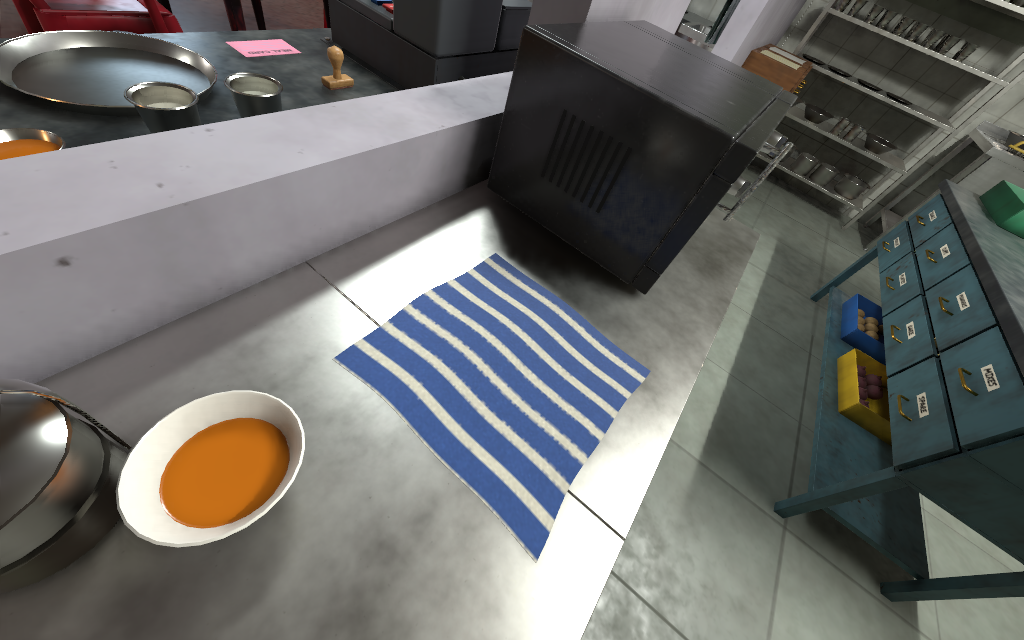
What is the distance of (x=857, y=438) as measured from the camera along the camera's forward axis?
151.6 centimetres

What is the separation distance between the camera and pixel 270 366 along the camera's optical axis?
402 mm

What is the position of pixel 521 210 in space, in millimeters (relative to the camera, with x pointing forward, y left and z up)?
(682, -18, 202)

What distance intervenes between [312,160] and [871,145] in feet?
13.677

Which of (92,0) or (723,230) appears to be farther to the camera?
(92,0)

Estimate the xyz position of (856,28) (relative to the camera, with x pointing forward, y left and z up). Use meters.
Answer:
(2.887, -2.691, 2.277)

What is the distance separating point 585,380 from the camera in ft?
1.635

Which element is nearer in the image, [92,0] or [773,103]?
[773,103]

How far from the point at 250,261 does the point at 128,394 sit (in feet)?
0.569

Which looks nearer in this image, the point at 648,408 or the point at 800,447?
the point at 648,408

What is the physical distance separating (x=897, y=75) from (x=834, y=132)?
0.565 meters

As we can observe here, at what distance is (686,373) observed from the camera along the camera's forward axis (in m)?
0.556

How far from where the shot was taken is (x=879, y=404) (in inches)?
66.07

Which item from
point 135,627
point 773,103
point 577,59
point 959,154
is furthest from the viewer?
point 959,154

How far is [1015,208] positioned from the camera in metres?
1.496

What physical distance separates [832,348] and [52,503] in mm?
2507

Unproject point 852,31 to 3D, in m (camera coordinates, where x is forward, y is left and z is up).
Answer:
(2.907, -2.677, 2.269)

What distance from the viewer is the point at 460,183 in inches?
26.92

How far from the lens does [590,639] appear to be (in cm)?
99.5

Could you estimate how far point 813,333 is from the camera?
215.7cm

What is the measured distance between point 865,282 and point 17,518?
3871 millimetres

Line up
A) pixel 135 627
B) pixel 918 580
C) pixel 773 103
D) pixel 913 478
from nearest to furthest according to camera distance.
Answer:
pixel 135 627
pixel 773 103
pixel 913 478
pixel 918 580

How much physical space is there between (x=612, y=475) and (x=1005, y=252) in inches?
76.48
